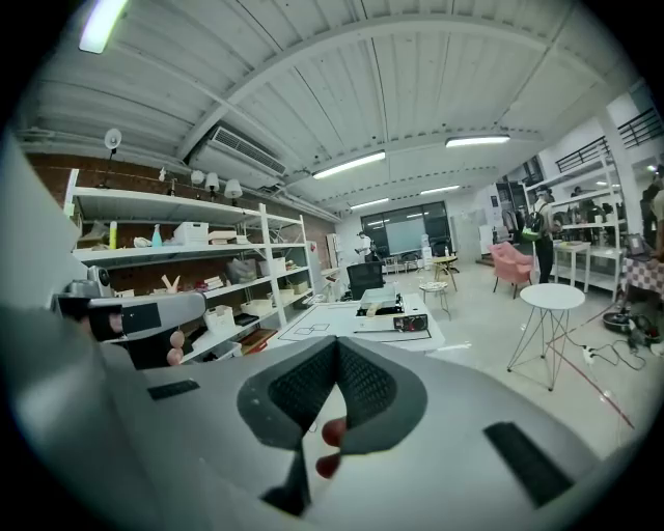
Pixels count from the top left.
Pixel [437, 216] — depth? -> around 4.65 meters
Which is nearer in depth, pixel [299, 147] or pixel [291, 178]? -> pixel [299, 147]
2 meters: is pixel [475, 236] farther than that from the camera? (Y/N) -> Y
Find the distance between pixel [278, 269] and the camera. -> around 2.18 meters
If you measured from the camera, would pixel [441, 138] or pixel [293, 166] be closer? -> pixel [441, 138]
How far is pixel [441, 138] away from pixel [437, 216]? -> around 3.21 meters
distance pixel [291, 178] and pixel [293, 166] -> around 0.31 meters
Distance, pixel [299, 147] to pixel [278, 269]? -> around 1.97 meters
